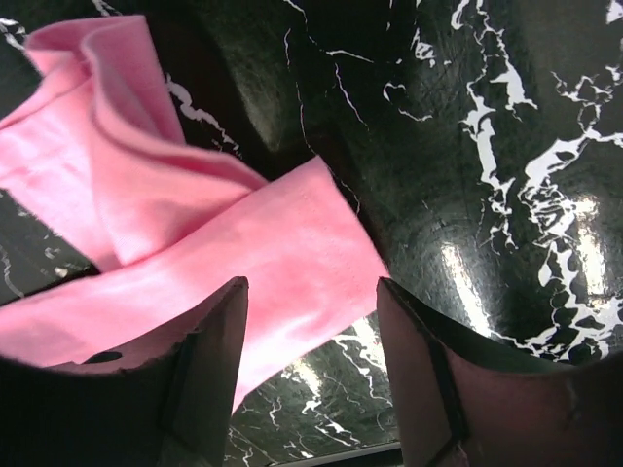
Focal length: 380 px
Operator: Please determine whether point (441, 428) is closer to the camera than point (501, 211).
Robot: yes
Operator: Does the pink t-shirt at pixel (146, 214) sit beyond the 10 centimetres mark from the camera?
Robot: yes
Operator: Camera-to-bench at pixel (467, 146) range? (in centimetres) Number only.
Robot: 15.9
Operator: Who's farther from the camera here, point (281, 402) or point (220, 332)?
Robot: point (281, 402)
Operator: From the camera, how far is point (527, 419)? (in centimetres) Number only.
Robot: 5.2
Operator: In this photo, does point (348, 47) lie less than 20 centimetres from the point the shot was taken from?
Robot: yes
Operator: Give the depth of point (542, 249) relative to the camera. (in centimetres) Number only.
Robot: 19.0
